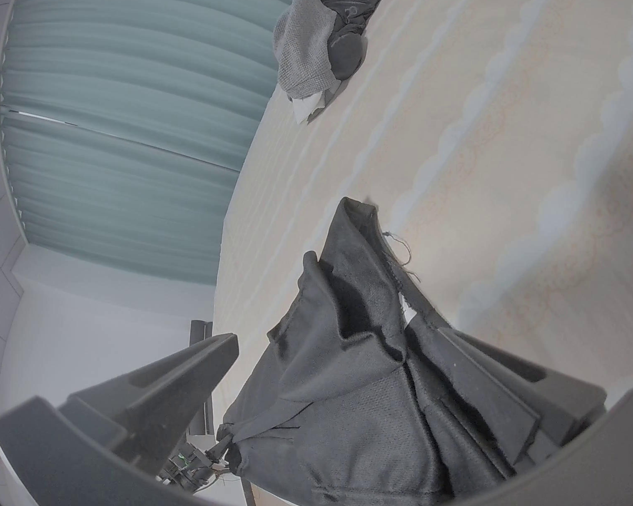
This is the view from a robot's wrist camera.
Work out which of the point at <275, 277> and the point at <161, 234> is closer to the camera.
the point at <275, 277>
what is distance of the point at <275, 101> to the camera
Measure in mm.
about 760 millimeters
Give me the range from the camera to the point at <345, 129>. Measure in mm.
about 217 millimeters
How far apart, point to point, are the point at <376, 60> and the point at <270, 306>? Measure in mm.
about 362 millimeters
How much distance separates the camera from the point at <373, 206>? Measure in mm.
about 159 millimeters
